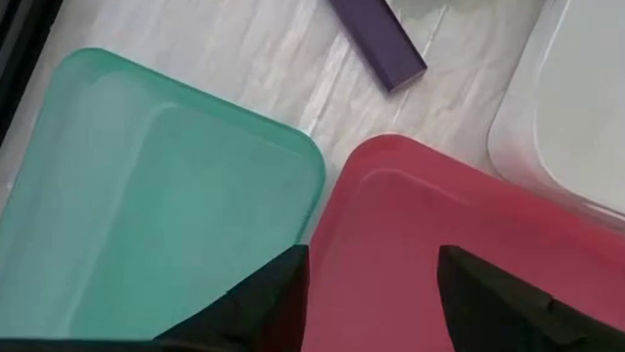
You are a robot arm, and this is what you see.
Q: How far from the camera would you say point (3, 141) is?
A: Roughly 25.7 cm.
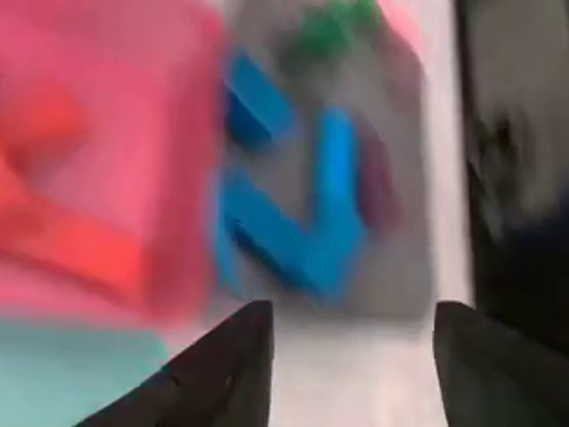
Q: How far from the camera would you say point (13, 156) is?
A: Roughly 28.7 cm.
